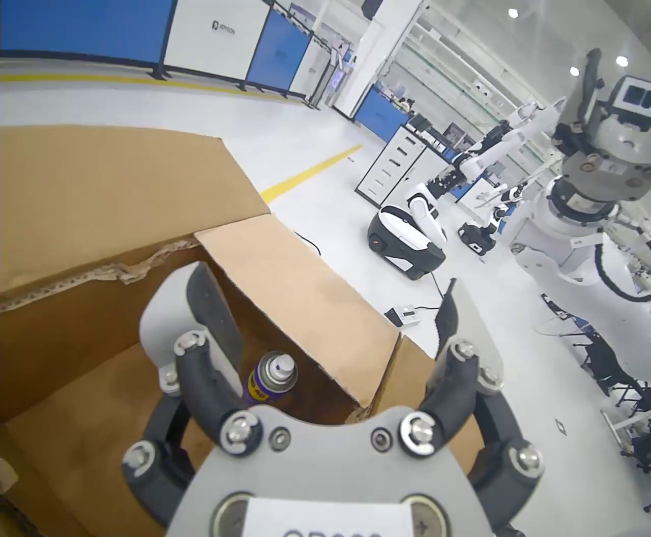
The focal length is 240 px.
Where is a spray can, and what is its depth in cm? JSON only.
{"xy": [272, 379], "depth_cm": 23.7}
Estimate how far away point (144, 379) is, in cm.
25.8
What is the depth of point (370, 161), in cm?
439.2
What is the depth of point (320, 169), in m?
2.87
